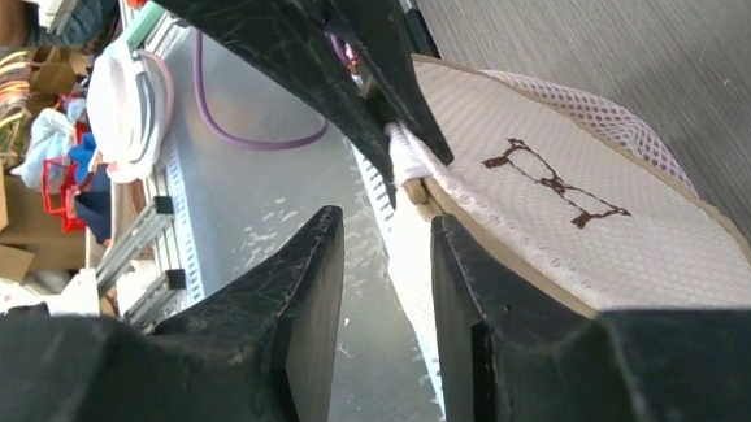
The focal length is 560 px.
For the brown bra motif, what's the left/right correction for the gripper in centimeters? A rough figure will do. Answer in a sentence.
Answer:
The lateral offset of the brown bra motif from the gripper fingertips is 6 centimetres right.
Quick check: fingertips to the brown bra motif, along the approach axis, how far in centimeters? A rough figure will do. Answer in a sentence.
Answer:
To be level with the brown bra motif, the gripper must still advance 3 centimetres.
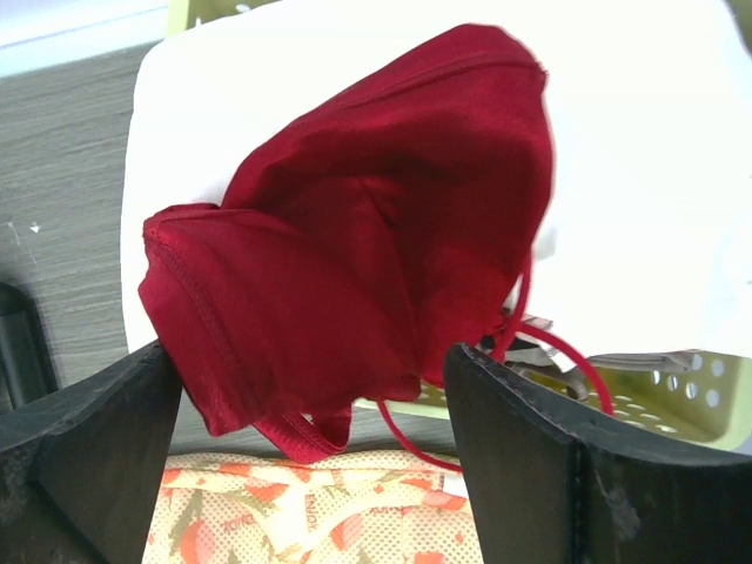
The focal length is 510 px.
For the yellow basket @ x=696, y=405, what's the left/right correction for the gripper in centimeters? A rough figure will do. Answer in a sentence.
Answer:
The lateral offset of the yellow basket @ x=696, y=405 from the gripper fingertips is 19 centimetres right.
Quick check: fingertips to the white cloth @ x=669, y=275, along the approach axis, how far in centimeters? A rough figure will do. Answer in a sentence.
Answer:
To be level with the white cloth, the gripper must still advance 5 centimetres.
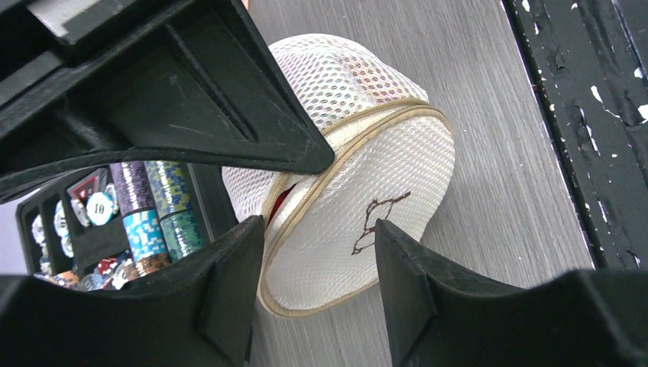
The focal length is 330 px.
For the bag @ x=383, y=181, what's the left/right correction for the gripper in centimeters? A rough figure will do. Answer in a sentence.
Answer:
The lateral offset of the bag from the gripper fingertips is 3 centimetres right.
Quick check: fingertips to the bag, along the approach axis, how far in centimeters? A rough figure will do. Answer in a sentence.
Answer:
To be level with the bag, the gripper must still advance 3 centimetres.
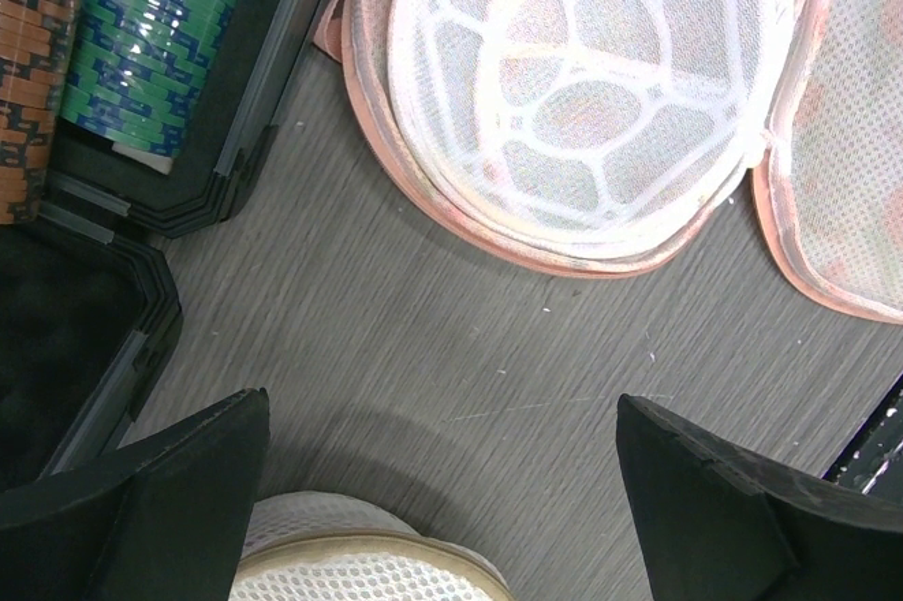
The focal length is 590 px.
For the laundry bag @ x=351, y=588, what's the left/right correction for the gripper in centimeters? A rough figure will do. Answer in a sentence.
Answer:
The lateral offset of the laundry bag @ x=351, y=588 from the gripper fingertips is 3 centimetres left.
